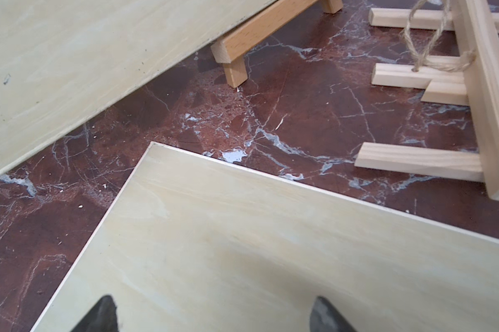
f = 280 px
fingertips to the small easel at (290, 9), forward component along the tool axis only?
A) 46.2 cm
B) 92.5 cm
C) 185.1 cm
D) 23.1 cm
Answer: D
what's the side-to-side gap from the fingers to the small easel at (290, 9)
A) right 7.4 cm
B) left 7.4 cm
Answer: A
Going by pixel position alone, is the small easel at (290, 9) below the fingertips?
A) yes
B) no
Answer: B
